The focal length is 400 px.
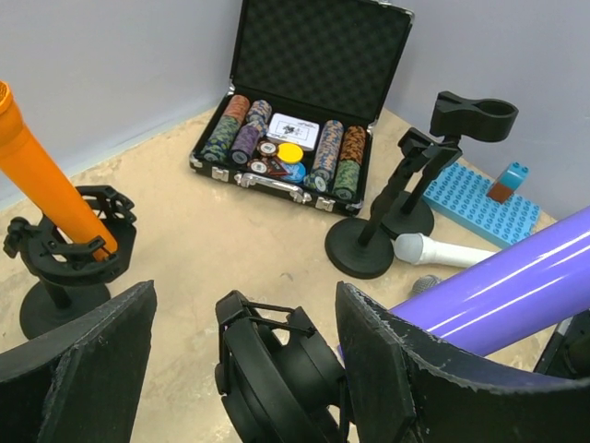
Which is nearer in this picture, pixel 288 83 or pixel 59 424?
pixel 59 424

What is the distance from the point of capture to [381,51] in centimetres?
72.1

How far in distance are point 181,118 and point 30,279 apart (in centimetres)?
39.6

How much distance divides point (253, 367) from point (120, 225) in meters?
0.315

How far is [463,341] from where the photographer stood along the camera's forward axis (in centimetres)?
15.4

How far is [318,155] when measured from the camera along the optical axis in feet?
2.318

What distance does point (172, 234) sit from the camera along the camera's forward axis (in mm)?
599

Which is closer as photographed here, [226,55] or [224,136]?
[224,136]

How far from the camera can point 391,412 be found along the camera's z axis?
86 millimetres

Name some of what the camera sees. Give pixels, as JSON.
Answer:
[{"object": "black shock-mount ring", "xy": [284, 378]}]

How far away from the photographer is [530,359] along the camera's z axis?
58.7 centimetres

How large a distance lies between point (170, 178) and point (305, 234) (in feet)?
0.819

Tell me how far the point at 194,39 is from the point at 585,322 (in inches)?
30.70

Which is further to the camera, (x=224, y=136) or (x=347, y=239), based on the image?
(x=224, y=136)

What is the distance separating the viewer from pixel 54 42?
1.695 ft

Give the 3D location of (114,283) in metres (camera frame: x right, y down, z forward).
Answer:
(-0.251, 0.087, 0.532)

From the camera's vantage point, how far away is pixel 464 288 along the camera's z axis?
0.160 meters

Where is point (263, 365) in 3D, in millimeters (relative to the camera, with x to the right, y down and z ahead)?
(-12, 52, 143)
